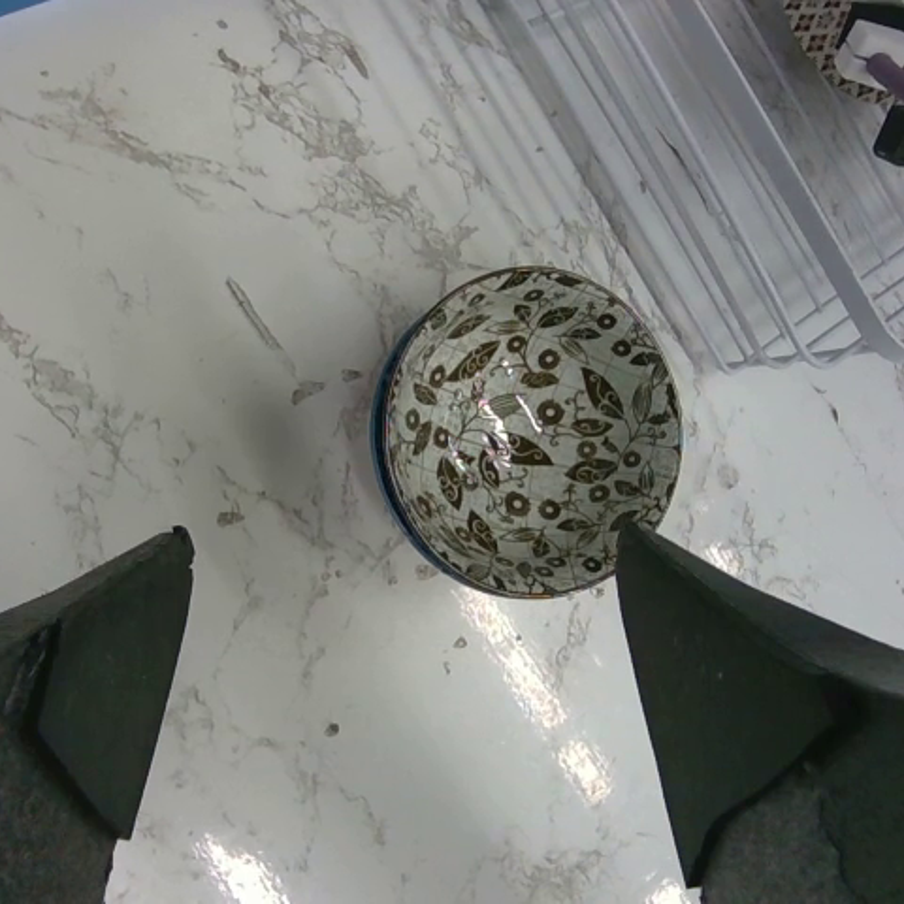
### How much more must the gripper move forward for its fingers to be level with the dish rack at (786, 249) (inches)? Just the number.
10.4

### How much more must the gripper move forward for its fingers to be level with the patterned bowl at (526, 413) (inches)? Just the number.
5.1

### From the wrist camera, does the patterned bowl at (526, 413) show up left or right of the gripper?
right

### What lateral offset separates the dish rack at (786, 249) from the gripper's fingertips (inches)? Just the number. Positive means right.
8.3

